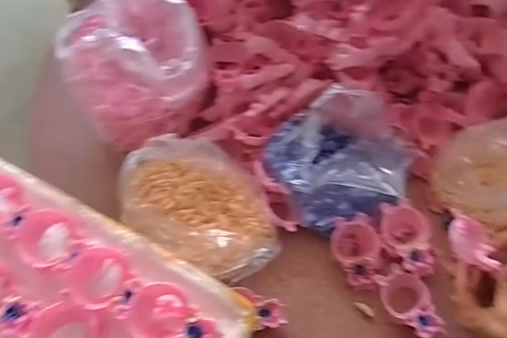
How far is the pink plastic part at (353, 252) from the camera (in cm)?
56.1
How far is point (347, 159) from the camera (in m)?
0.520
